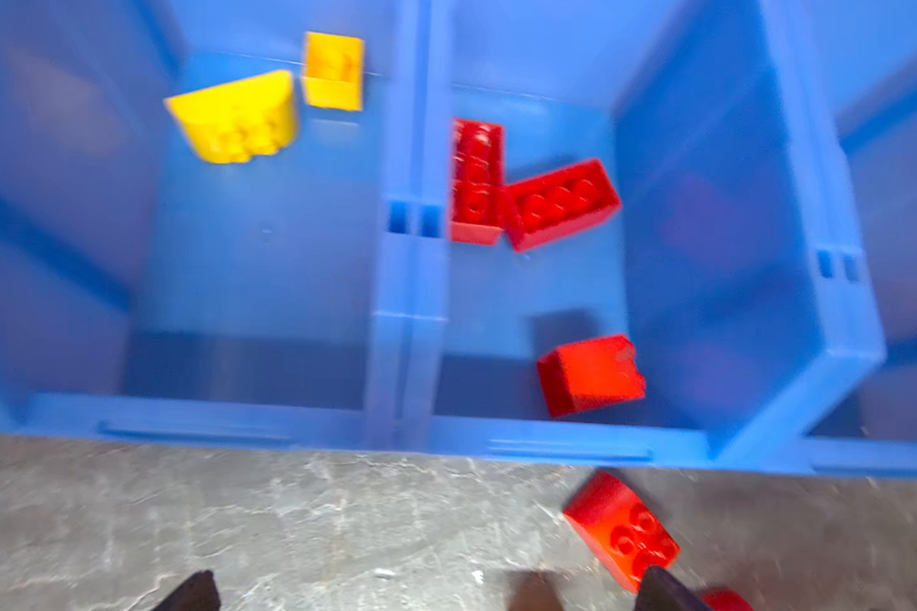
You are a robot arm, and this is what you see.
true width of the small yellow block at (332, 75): 3.4 centimetres.
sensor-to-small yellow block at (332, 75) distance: 24.9 centimetres.
